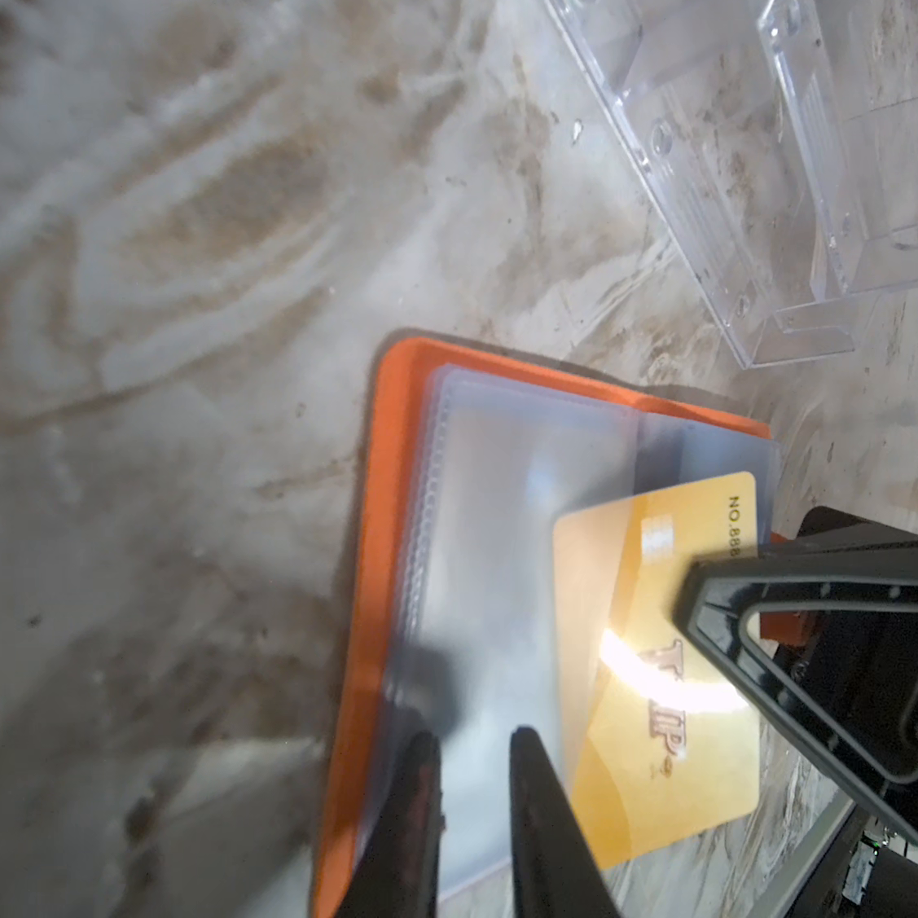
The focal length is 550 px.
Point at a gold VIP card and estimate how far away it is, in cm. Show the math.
Pixel: (660, 726)
Edge pixels: (653, 493), (665, 844)
Span in the image = sqrt((665 - 653)^2 + (844 - 493)^2) = 351 px
Real span ≈ 8.4 cm
Depth = focal length * real span / span in the image = 550 * 8.4 / 351 = 13.2 cm
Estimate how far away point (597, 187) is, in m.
0.121
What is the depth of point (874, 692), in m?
0.139
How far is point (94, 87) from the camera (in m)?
0.061
